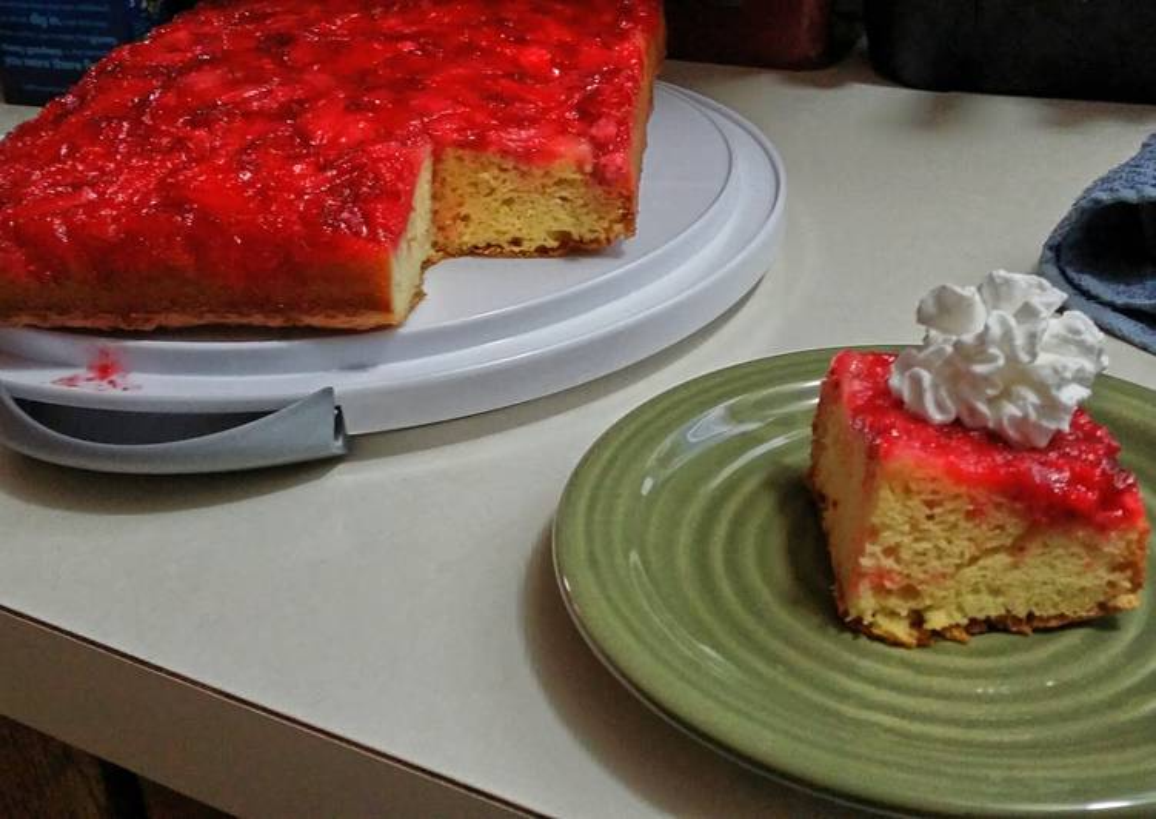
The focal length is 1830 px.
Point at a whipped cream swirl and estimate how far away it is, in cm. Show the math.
Pixel: (1001, 359)
Endpoints: (895, 362), (1107, 357)
Apparent size = √((1107 - 895)² + (362 - 357)²) = 212 px
Real size ≈ 4.8 cm
Distance from the camera = focal length · real size / apparent size = 1830 · 4.8 / 212 = 41.4 cm
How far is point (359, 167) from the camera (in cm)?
51.1
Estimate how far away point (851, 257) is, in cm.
57.7
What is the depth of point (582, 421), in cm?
49.4
